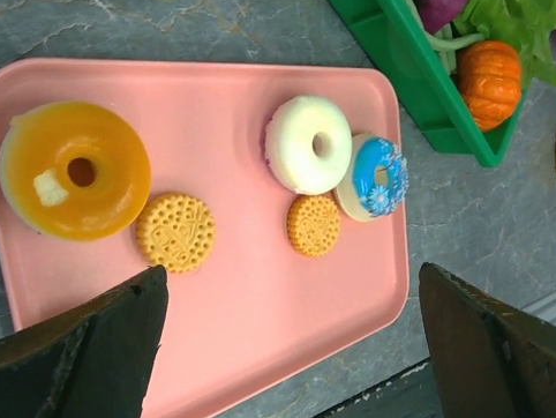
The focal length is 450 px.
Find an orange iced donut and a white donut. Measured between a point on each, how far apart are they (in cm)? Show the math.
Orange iced donut: at (74, 163), depth ≈ 21.5 cm
White donut: at (307, 135), depth ≈ 30.0 cm
Offset across the image ≈ 11.7 cm
Depth offset = 30.0 − 21.5 = 8.5 cm
Total distance = √(offset across the image² + depth offset²) = √(11.7² + 8.5²) = 14.5 cm
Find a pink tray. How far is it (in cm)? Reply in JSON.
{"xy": [263, 311], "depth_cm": 32.4}
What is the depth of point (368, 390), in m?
0.412
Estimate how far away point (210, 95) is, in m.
0.286
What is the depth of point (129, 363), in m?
0.116
